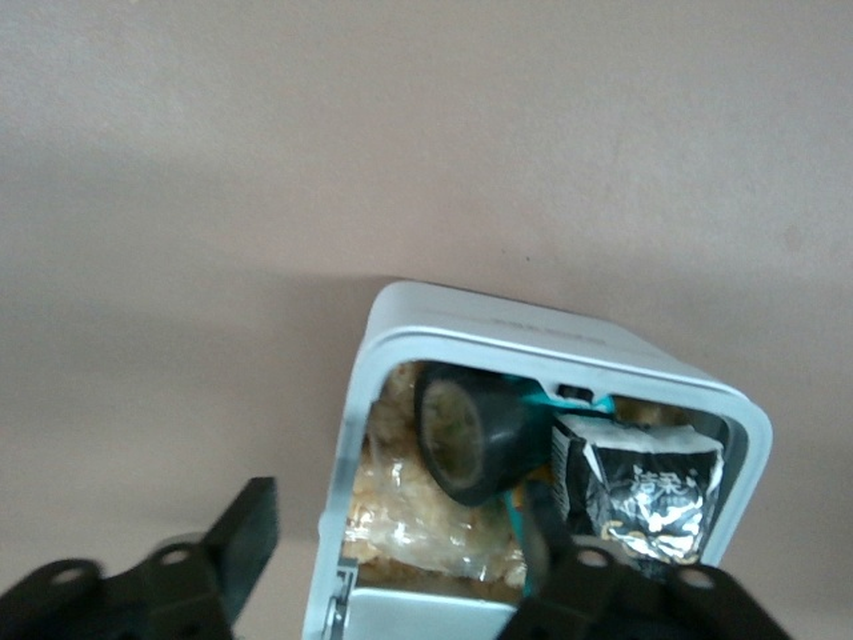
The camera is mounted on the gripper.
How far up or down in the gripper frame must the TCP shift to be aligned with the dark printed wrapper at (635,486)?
Shift 11 millimeters up to line up.
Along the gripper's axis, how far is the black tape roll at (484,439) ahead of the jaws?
Estimated 7 millimeters.
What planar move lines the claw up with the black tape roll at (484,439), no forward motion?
The offset is 28 millimeters to the right and 25 millimeters up.
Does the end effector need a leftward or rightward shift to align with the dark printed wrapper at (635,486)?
From what I can see, right.
